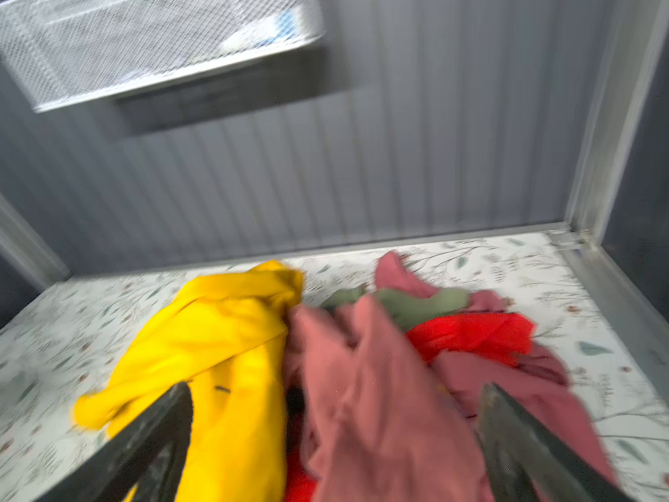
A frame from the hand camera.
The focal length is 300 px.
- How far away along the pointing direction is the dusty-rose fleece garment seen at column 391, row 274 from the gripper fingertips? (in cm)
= 33.4
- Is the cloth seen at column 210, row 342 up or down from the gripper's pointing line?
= down
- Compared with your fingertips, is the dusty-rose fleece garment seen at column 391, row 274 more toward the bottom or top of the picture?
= top
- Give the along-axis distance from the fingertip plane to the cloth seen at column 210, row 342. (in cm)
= 11.6
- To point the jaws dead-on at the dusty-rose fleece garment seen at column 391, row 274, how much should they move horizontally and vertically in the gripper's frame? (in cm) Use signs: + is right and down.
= (9.2, 19.0)
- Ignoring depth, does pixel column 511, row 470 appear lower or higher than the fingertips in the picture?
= lower
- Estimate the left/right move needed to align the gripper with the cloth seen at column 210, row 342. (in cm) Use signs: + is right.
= -9.9
